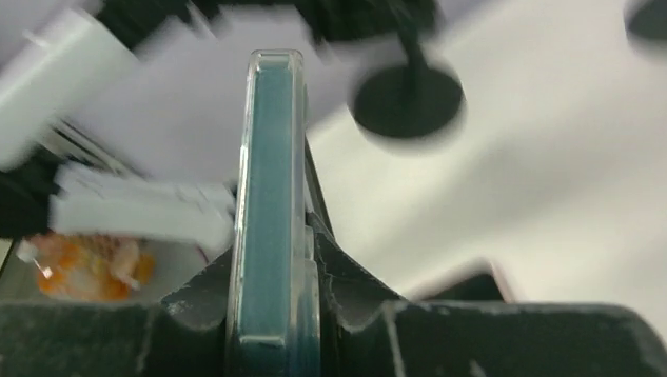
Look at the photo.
The z-distance from the camera to the spot at pixel <188, 61> is 0.725 m.
Along the camera's viewing axis, the spot at pixel <501, 77> is 0.651 m out.
Weighing the spot at pixel <100, 126> against the spot at pixel <474, 281> for camera distance, the nearer is the spot at pixel <474, 281>.
For the spot at pixel <369, 285> versus the spot at pixel <76, 179>, closer to the camera is the spot at pixel <369, 285>.
In camera coordinates, the spot at pixel <483, 243> has a depth of 0.522 m.
